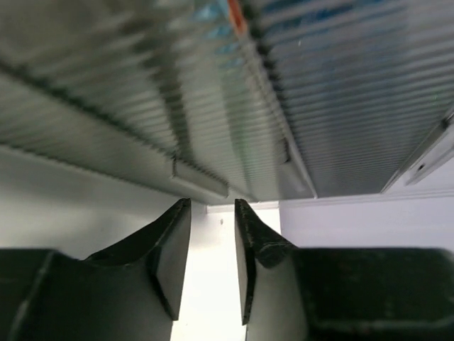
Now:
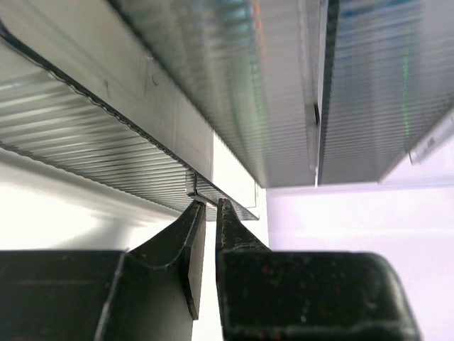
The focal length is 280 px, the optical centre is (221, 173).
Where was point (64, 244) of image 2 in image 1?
hidden
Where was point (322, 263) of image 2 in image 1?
on the gripper
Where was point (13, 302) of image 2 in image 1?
on the gripper
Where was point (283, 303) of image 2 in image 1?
on the gripper
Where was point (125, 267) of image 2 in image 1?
on the gripper
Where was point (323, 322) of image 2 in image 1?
on the gripper
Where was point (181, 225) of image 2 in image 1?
on the gripper
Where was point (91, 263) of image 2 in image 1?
on the gripper
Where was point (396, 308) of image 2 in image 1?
on the gripper
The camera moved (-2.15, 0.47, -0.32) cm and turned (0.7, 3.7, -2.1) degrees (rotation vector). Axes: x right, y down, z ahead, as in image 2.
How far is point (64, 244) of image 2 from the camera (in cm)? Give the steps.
Same point in image 1: hidden, so can't triangulate
Estimated depth ≈ 11.9 cm
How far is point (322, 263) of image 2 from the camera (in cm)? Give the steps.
Same point in image 1: it moves with the camera, so can't triangulate
Estimated depth ≈ 3.3 cm
